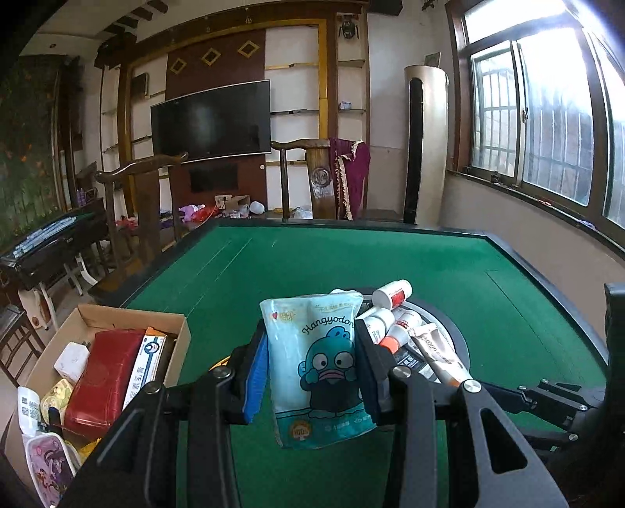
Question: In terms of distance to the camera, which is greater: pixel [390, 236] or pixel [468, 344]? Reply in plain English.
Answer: Pixel [390, 236], it's more distant.

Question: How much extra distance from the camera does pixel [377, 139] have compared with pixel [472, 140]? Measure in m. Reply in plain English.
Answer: Something like 0.41 m.

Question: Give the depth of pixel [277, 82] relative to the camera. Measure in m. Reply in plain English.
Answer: It's 1.70 m away.

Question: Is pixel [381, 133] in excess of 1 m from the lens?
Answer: Yep

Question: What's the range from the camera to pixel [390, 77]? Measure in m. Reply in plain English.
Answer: I'd estimate 1.58 m.

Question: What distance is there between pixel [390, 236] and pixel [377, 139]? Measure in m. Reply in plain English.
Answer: It's about 1.76 m.

